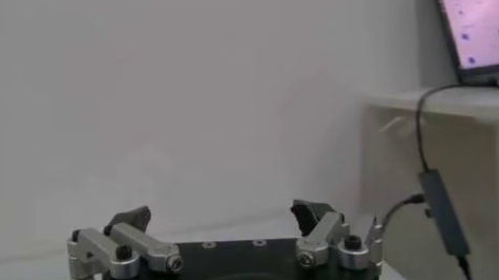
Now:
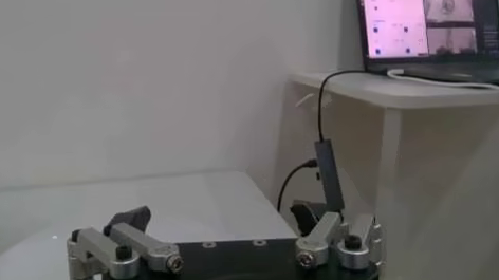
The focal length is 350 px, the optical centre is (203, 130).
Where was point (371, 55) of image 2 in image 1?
[464, 66]
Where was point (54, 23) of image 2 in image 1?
[112, 73]
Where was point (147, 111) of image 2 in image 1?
[213, 154]
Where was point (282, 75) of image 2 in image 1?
[358, 100]
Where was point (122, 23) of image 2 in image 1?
[180, 65]
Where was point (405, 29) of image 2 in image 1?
out of view
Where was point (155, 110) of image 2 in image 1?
[222, 152]
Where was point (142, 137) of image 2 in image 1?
[210, 184]
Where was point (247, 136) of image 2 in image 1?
[325, 172]
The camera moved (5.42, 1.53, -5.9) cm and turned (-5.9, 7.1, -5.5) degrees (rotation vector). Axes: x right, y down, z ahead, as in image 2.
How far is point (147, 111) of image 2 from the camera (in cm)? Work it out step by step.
Same point in image 1: (213, 154)
Lens distortion: small
Corrected for the turn = (213, 154) rotated by (5.9, -7.1, 5.5) degrees = (169, 117)
Parallax in x = 169 - 147 = 22 px
Pixels from centre = 169 - 203 = -34 px
Depth = (focal length * move right - pixels from centre * move ahead) / parallax = (350 * 5.42 - (-34) * (-5.9)) / 22 = (1897 - 200.6) / 22 = 1696.4 / 22 = 77.1 cm
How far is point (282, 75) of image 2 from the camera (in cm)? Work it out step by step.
Same point in image 1: (358, 100)
Lens distortion: small
Corrected for the turn = (358, 100) rotated by (5.9, -7.1, 5.5) degrees = (314, 78)
Parallax in x = 314 - 282 = 32 px
Pixels from centre = 314 - 203 = 111 px
Depth = (focal length * move right - pixels from centre * move ahead) / parallax = (350 * 5.42 - 111 * (-5.9)) / 32 = (1897 - (-654.9)) / 32 = 2551.9 / 32 = 79.7 cm
